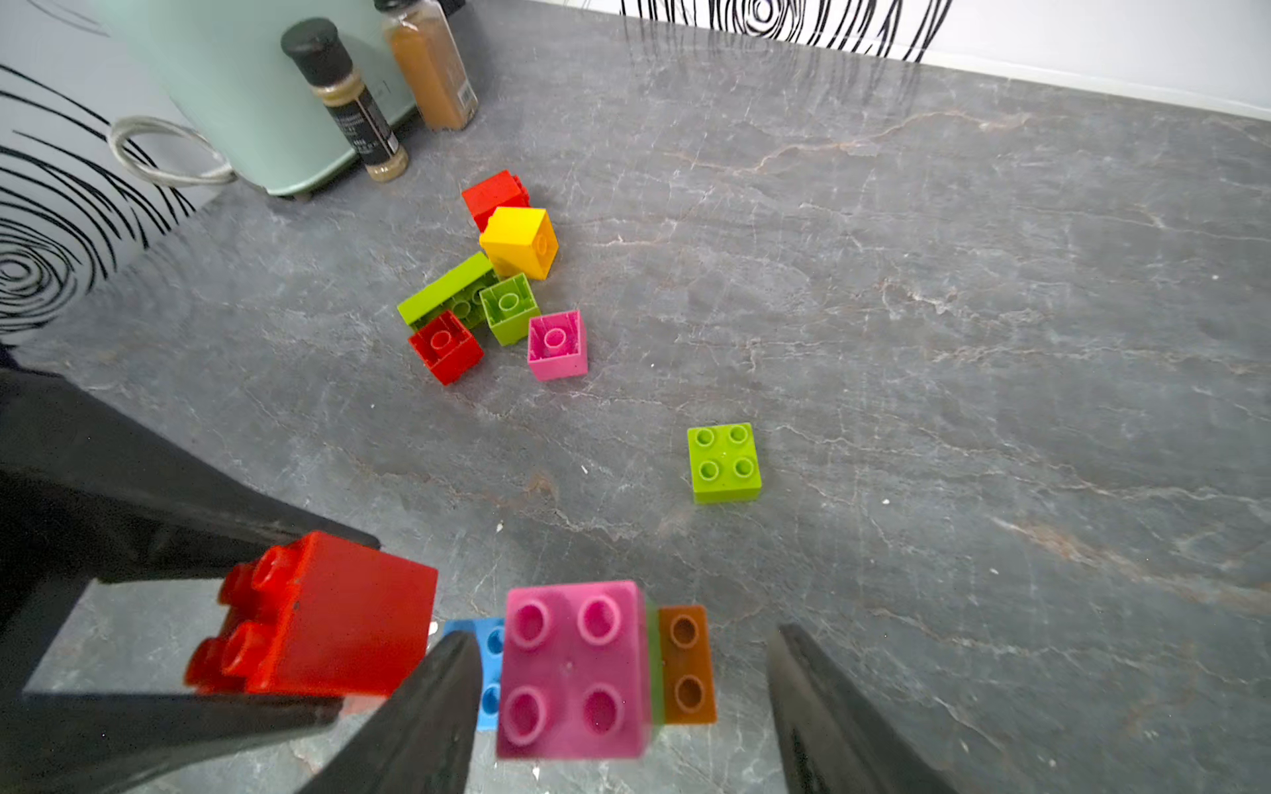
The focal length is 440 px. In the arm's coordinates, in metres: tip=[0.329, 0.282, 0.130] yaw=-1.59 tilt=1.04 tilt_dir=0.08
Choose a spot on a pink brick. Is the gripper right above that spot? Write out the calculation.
Pink brick: pixel (576, 709)
Spot straight below the gripper: (625, 648)
Offset right in the picture ≈ -0.010 m
Offset up in the picture ≈ -0.010 m
Picture right, in the arm's axes = (cos(yaw), sin(yaw)) = (cos(-1.59), sin(-1.59)) = (-0.019, -1.000)
Picture up, in the arm's axes = (-sin(yaw), cos(yaw)) = (1.000, -0.019)
Move = offset right × picture right + offset up × picture up = -0.010 × (-0.019, -1.000) + (-0.010) × (1.000, -0.019) = (-0.010, 0.010) m
Goal = tip + move = (0.329, 0.282) + (-0.010, 0.010) = (0.319, 0.292) m
Length of the move = √((-0.010)² + 0.010²) = 0.014 m
Lined up (within 0.02 m)? 0.014 < 0.02, so yes
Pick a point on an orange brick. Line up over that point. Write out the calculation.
Orange brick: pixel (682, 621)
Spot straight below the gripper: (625, 648)
Offset right in the picture ≈ 0.012 m
Offset up in the picture ≈ 0.008 m
Picture right, in the arm's axes = (cos(yaw), sin(yaw)) = (cos(-1.59), sin(-1.59)) = (-0.019, -1.000)
Picture up, in the arm's axes = (-sin(yaw), cos(yaw)) = (1.000, -0.019)
Move = offset right × picture right + offset up × picture up = 0.012 × (-0.019, -1.000) + 0.008 × (1.000, -0.019) = (0.008, -0.012) m
Goal = tip + move = (0.329, 0.282) + (0.008, -0.012) = (0.337, 0.270) m
Length of the move = √(0.008² + (-0.012)²) = 0.014 m
Lined up already (within 0.02 m)? 0.014 < 0.02, so yes
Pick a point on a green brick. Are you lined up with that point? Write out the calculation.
Green brick: pixel (721, 448)
Spot straight below the gripper: (625, 648)
Offset right in the picture ≈ 0.032 m
Offset up in the picture ≈ 0.090 m
Picture right, in the arm's axes = (cos(yaw), sin(yaw)) = (cos(-1.59), sin(-1.59)) = (-0.019, -1.000)
Picture up, in the arm's axes = (-sin(yaw), cos(yaw)) = (1.000, -0.019)
Move = offset right × picture right + offset up × picture up = 0.032 × (-0.019, -1.000) + 0.090 × (1.000, -0.019) = (0.089, -0.034) m
Goal = tip + move = (0.329, 0.282) + (0.089, -0.034) = (0.418, 0.248) m
Length of the move = √(0.089² + (-0.034)²) = 0.095 m
Lined up (within 0.02 m)? 0.095 ≥ 0.02, so no
